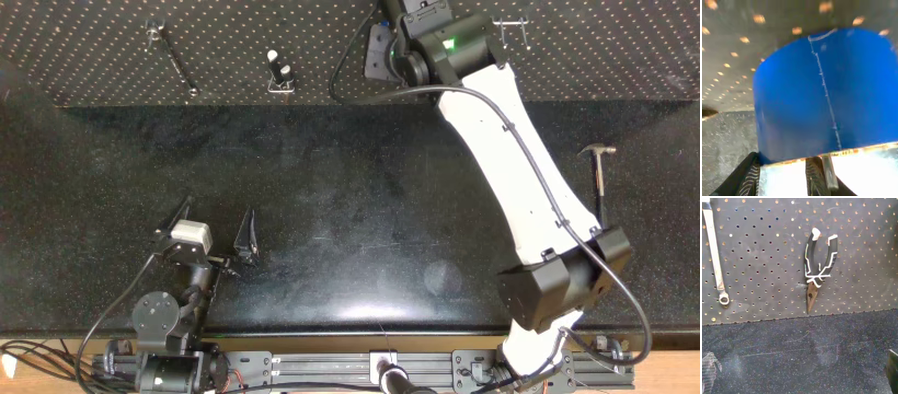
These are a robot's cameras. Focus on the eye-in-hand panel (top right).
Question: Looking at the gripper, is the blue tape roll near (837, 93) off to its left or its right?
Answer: Hmm, right.

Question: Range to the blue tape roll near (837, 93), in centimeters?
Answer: Somewhere near 7.1 cm.

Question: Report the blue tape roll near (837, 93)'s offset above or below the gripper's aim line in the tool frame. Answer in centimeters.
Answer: Target offset 4.3 cm up.

